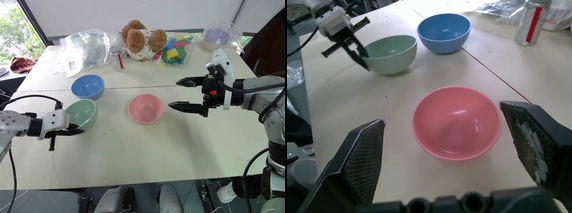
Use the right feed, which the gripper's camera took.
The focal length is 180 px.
Operator: The sky-blue bowl at pixel (445, 31): how wide?
Options: 5.0 inches | 7.3 inches | 3.4 inches | 10.6 inches
Robot: 5.0 inches
Operator: Compute the depth of the smooth round pink bowl at pixel (456, 122) in camera coordinates.
Options: 5.4 inches | 2.4 inches | 11.7 inches | 1.1 inches
Robot: 11.7 inches
Operator: What is the distance between the camera and the sky-blue bowl at pixel (445, 31)?
Options: 19.6 inches | 29.7 inches
Robot: 19.6 inches
Operator: What is the true 3D distance from the sky-blue bowl at pixel (445, 31) to the smooth round pink bowl at pixel (456, 122)?
Options: 6.6 inches | 12.3 inches | 3.5 inches
Robot: 12.3 inches
